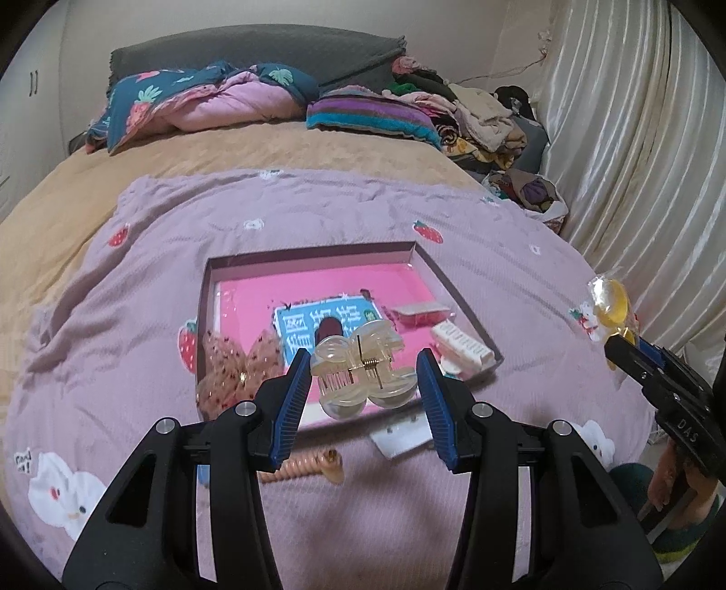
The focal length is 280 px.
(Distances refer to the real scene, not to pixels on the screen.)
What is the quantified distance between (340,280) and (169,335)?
0.23 meters

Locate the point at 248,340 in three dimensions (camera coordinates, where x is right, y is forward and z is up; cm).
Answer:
(-12.4, 28.3, -5.6)

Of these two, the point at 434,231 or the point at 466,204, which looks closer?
the point at 434,231

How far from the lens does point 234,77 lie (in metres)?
0.88

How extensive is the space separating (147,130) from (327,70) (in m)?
1.27

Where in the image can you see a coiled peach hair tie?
(302, 468)

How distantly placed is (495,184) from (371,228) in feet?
4.57

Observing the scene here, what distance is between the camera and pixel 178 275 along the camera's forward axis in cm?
31.1

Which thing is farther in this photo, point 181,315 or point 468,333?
point 468,333

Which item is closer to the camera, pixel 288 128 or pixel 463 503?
pixel 463 503

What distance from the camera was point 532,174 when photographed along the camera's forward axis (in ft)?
4.81

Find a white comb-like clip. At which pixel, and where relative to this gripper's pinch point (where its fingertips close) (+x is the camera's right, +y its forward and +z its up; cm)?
(463,347), offset (10.6, 14.7, -2.7)

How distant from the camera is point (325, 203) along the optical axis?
515mm

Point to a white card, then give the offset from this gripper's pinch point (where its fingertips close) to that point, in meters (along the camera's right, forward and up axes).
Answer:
(402, 436), offset (0.036, 0.099, -0.100)

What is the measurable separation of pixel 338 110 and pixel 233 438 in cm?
121.3

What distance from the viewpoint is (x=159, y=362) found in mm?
232

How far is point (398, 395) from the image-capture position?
126mm

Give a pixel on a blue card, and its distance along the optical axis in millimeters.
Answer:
[296, 324], 309 millimeters

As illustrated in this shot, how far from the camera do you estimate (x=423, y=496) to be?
7.68 inches

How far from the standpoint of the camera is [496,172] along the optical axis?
61.10 inches

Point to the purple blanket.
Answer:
[114,327]

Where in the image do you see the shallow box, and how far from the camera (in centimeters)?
(458, 295), 34.8 centimeters

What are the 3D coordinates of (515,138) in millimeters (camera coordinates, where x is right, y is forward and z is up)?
(1019, 1469, 1006)
